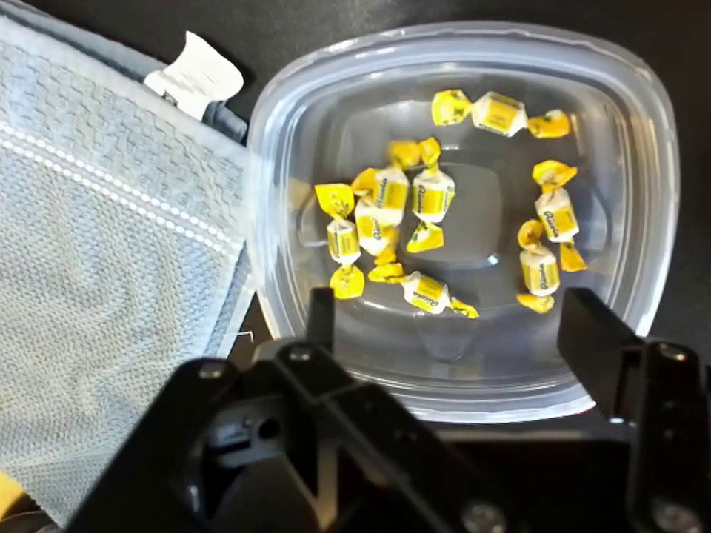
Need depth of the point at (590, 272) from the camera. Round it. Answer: I'd say 26 cm.
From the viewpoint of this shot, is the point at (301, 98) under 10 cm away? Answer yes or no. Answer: no
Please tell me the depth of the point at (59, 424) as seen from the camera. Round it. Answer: 36 cm from the camera.
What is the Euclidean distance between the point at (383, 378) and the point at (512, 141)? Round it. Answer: Somewhere around 13 cm.
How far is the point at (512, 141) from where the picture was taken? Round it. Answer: I'd estimate 25 cm.
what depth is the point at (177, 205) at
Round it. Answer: Roughly 28 cm.
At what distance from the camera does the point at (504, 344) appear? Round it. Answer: Depth: 29 cm.
